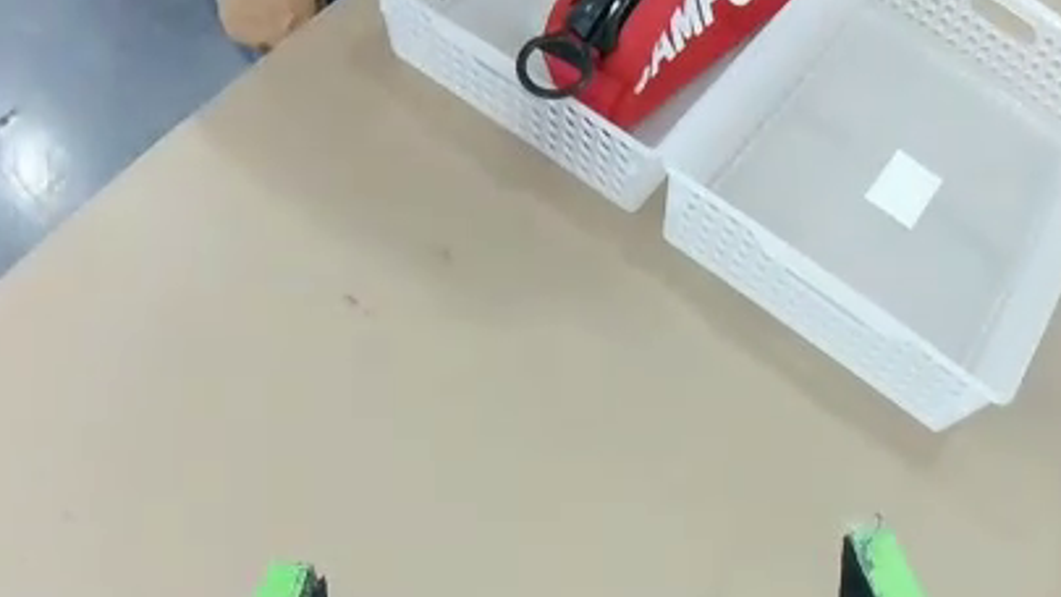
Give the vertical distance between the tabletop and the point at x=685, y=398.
0 cm
